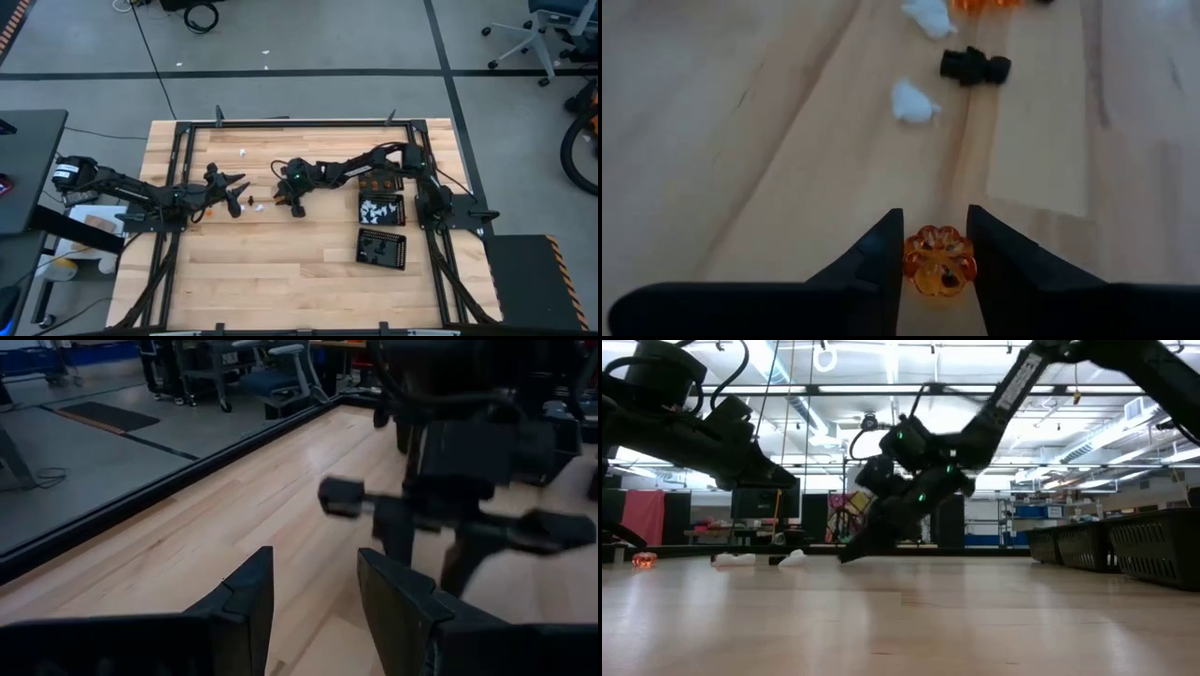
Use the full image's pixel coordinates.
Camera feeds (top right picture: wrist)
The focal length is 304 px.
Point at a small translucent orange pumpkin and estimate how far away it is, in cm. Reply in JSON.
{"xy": [938, 262], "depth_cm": 8.8}
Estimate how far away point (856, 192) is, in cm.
12.7
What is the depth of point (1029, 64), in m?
0.169
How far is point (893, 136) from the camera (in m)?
0.142
